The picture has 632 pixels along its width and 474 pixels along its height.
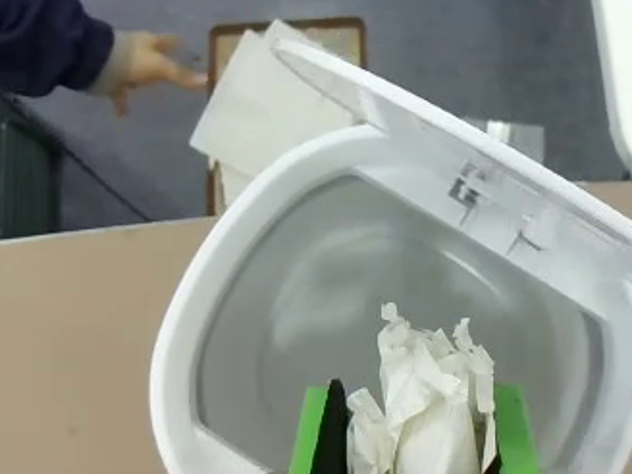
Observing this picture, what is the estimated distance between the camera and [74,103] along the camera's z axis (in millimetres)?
1276

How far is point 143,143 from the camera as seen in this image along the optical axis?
125.3cm

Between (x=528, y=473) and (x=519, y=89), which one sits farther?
(x=519, y=89)

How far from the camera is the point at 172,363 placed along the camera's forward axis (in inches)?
7.48

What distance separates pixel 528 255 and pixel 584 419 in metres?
0.055

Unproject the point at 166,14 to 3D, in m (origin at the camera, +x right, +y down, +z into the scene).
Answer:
(-0.297, -0.423, 1.293)

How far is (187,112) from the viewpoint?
1.257 meters

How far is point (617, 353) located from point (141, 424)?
223mm

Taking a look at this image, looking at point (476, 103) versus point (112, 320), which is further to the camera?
point (476, 103)

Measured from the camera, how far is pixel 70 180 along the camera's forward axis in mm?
1251

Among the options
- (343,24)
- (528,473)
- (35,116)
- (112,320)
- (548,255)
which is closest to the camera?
(528,473)

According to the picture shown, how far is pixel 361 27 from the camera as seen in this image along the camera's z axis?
3.504ft

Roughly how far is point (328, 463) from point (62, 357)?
24.5cm

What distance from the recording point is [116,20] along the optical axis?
4.250 feet

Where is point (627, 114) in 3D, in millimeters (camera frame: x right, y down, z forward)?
(162, -65, 340)

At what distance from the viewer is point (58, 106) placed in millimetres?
1277

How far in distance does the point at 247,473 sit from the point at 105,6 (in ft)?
4.243

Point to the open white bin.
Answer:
(228, 318)
